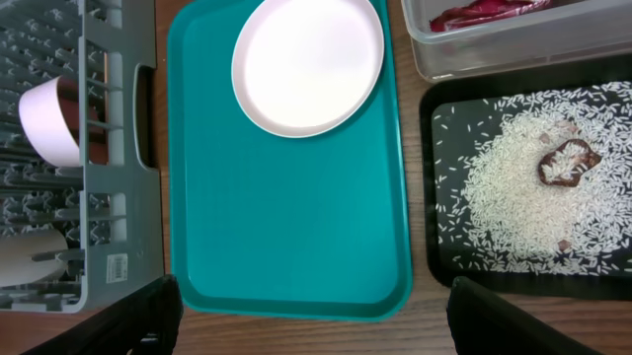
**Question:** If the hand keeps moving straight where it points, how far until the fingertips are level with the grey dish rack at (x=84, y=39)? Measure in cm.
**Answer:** 34

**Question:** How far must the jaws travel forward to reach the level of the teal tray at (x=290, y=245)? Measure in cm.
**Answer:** 24

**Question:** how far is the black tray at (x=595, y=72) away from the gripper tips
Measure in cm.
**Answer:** 33

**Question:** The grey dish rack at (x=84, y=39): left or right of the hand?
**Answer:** left

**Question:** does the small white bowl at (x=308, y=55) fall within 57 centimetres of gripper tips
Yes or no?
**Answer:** yes

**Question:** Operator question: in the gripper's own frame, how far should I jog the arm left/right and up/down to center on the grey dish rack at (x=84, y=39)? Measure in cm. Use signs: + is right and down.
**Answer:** -28, -6

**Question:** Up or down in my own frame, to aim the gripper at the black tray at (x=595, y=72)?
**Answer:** up

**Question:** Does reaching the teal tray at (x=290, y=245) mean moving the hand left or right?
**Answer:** left

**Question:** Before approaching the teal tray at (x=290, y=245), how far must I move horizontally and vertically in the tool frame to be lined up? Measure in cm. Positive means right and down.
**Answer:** -3, 16

